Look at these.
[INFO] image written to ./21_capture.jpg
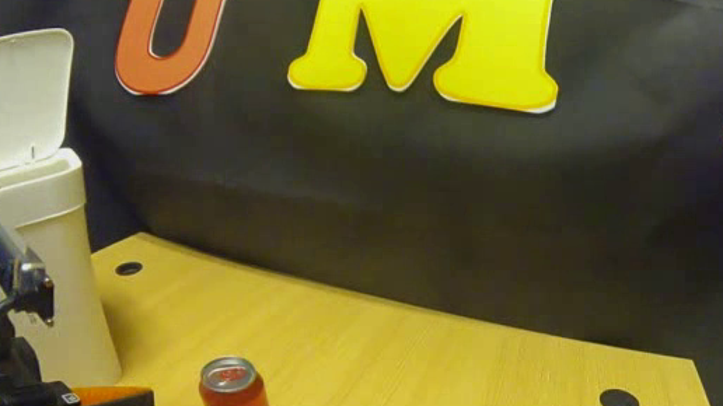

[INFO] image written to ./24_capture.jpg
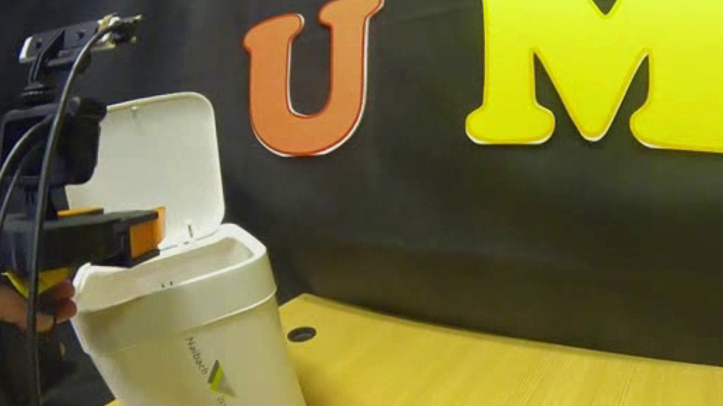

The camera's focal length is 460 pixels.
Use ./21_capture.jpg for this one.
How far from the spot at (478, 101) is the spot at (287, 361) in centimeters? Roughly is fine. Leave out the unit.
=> 42
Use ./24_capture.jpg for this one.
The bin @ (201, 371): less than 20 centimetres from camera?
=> no
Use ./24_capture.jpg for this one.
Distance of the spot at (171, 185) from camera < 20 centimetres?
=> no
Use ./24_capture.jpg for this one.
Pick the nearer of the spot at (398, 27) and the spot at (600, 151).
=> spot at (600, 151)
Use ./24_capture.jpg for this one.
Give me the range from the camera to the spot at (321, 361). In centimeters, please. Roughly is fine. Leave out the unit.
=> 64
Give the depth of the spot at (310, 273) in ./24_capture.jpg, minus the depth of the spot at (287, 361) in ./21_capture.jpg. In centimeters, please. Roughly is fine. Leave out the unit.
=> 30
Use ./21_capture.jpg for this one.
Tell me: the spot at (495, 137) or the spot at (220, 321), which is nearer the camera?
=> spot at (495, 137)
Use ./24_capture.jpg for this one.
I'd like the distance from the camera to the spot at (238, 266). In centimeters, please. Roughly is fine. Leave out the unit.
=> 37
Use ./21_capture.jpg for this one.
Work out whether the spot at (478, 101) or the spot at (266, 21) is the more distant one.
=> spot at (266, 21)
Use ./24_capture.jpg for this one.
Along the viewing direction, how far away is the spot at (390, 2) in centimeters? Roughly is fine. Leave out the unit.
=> 61
